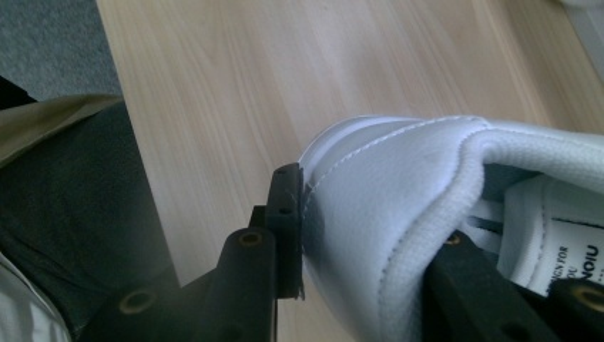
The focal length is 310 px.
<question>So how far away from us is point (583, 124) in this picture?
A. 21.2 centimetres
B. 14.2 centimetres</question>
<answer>A.</answer>
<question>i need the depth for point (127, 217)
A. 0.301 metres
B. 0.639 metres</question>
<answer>A.</answer>
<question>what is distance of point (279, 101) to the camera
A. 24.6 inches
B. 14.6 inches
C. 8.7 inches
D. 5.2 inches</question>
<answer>C.</answer>
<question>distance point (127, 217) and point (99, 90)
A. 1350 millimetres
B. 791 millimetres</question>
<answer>B.</answer>
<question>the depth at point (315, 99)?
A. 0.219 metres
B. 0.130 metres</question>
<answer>A.</answer>
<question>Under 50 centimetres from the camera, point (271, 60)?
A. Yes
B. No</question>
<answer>A.</answer>
